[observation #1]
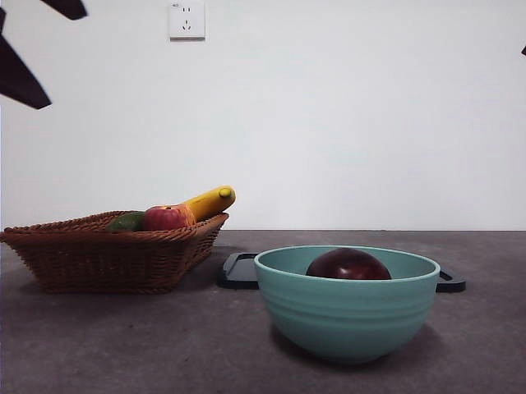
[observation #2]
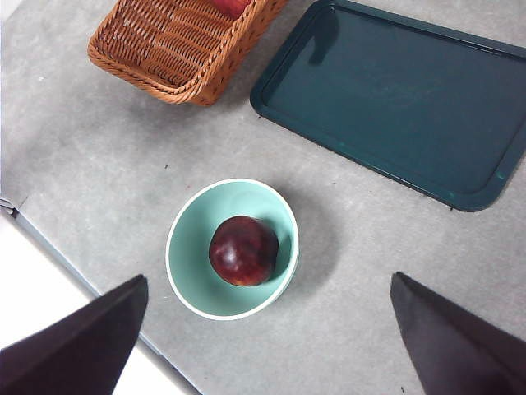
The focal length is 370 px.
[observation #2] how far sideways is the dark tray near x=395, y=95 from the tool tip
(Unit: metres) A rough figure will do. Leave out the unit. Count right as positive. 0.12
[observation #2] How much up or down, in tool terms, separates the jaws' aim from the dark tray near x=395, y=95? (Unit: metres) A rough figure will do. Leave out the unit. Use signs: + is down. -0.03
